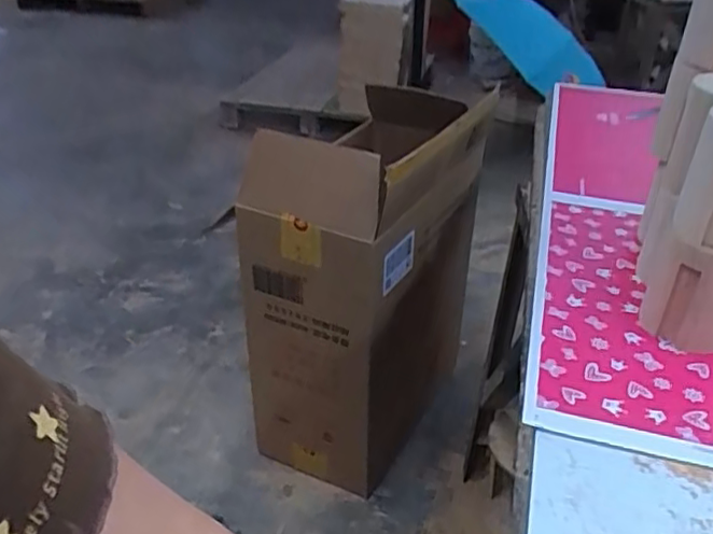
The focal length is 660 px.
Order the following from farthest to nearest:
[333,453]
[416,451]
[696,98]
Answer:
[416,451]
[333,453]
[696,98]

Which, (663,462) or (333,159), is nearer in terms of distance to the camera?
(663,462)

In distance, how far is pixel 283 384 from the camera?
4.033 ft

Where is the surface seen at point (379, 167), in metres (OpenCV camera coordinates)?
(0.032, -0.137, 0.905)

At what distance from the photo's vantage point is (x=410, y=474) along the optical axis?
1346 mm

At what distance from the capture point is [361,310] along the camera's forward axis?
1056 millimetres

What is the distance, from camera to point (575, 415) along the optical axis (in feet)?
1.676

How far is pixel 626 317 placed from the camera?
625 millimetres

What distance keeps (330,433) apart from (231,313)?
1.958ft

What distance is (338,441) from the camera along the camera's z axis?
121.5 centimetres

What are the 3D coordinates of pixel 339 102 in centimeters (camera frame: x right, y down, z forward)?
(-7.3, -71.3, 285.9)

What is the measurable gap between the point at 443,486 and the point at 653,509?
0.910m

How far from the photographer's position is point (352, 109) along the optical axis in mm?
2742

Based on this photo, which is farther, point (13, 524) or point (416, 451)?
point (416, 451)

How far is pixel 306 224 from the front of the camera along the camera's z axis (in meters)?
1.008

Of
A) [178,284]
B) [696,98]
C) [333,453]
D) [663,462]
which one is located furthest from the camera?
[178,284]

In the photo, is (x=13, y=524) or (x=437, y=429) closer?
(x=13, y=524)

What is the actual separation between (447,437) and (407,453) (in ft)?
0.307

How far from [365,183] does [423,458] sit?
0.710m

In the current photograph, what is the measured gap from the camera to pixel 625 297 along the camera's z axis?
2.152ft

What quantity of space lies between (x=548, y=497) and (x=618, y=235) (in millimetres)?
429

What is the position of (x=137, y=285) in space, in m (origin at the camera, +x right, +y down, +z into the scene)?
(-0.617, 0.053, 1.852)

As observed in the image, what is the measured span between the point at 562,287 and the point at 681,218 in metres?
0.127
